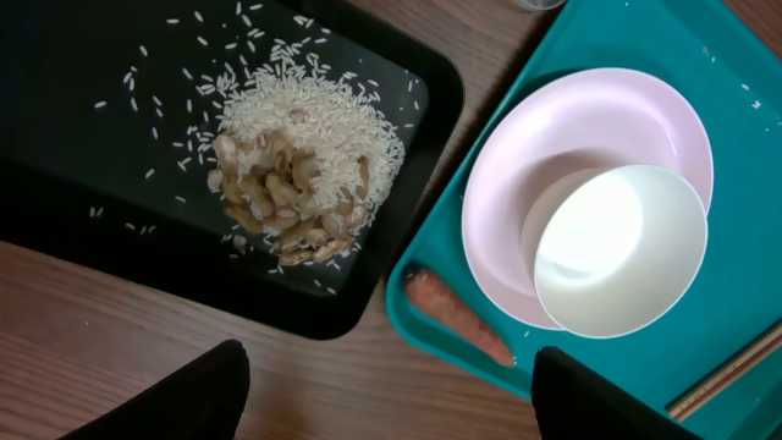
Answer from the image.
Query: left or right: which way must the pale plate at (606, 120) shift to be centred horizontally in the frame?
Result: left
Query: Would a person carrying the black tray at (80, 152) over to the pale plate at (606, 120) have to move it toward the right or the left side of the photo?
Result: right
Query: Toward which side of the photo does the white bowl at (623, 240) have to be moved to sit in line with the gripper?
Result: left
